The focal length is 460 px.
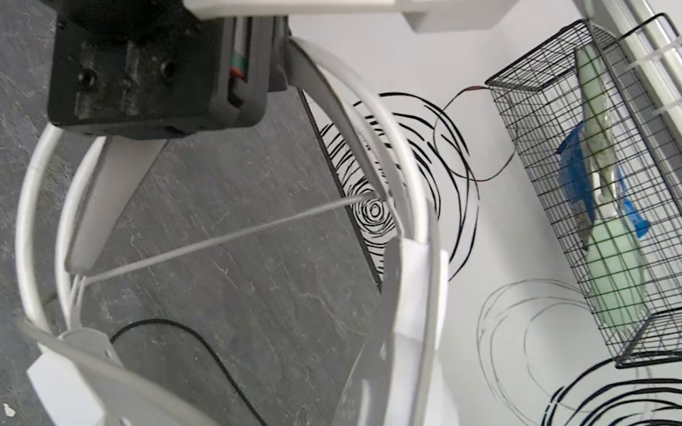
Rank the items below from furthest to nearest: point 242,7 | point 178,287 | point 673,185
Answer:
point 673,185
point 178,287
point 242,7

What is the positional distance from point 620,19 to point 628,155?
0.132 metres

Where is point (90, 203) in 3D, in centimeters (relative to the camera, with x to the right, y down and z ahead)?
(-10.7, -0.4, 17.9)

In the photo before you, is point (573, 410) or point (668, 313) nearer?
point (668, 313)

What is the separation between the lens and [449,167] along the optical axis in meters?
0.702

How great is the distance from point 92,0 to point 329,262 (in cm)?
56.9

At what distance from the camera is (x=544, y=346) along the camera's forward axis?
0.646 m

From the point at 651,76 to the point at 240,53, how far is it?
0.516 m

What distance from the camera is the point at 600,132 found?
41.2 centimetres

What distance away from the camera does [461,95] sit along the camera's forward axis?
68.2 cm

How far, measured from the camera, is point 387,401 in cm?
15.6

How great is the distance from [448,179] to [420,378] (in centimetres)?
56.4

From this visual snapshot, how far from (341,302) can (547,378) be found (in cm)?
28.4

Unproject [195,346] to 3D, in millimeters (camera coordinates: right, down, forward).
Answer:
(-157, 134, 464)

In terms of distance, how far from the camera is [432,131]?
0.713 metres

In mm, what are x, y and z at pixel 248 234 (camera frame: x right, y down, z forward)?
(-123, 26, 573)

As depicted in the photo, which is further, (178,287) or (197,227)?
(197,227)

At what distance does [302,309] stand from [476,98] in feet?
1.195

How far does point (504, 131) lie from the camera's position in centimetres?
65.2

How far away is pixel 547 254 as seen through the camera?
0.635 metres

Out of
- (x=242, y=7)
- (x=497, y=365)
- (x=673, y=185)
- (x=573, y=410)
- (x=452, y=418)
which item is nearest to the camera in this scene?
(x=242, y=7)

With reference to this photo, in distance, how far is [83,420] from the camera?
154 millimetres

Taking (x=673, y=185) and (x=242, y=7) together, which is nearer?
(x=242, y=7)
